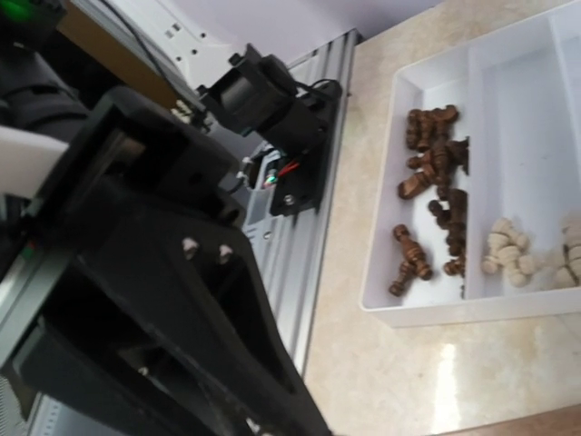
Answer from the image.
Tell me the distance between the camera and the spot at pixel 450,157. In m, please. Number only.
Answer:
0.390
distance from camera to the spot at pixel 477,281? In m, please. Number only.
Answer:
0.303
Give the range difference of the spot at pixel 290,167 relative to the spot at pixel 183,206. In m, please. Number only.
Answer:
0.395
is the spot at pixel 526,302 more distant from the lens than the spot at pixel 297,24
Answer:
no
